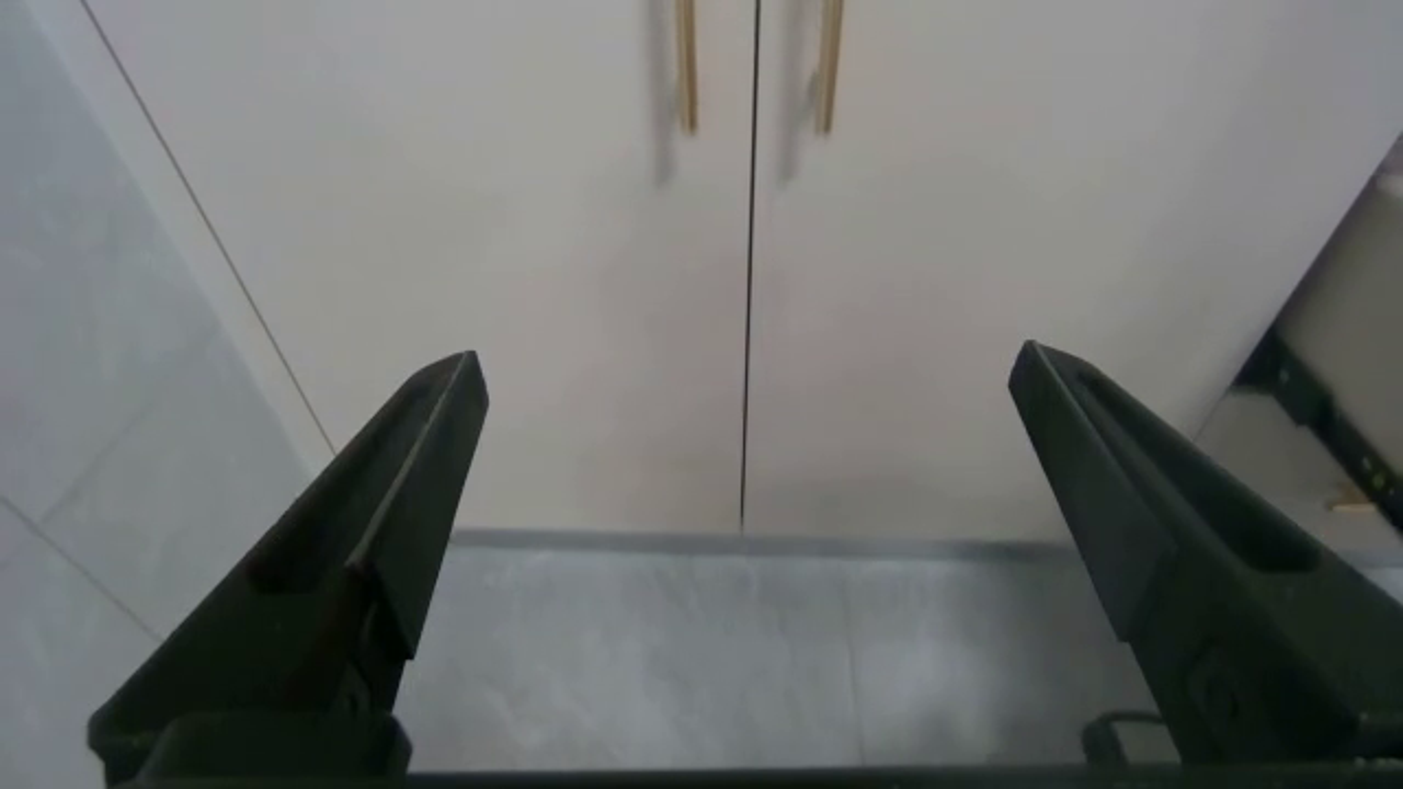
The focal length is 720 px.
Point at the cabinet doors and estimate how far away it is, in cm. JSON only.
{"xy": [921, 261], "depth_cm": 50.1}
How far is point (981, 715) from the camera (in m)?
0.709
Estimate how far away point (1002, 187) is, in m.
0.457
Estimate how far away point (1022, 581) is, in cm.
81.0
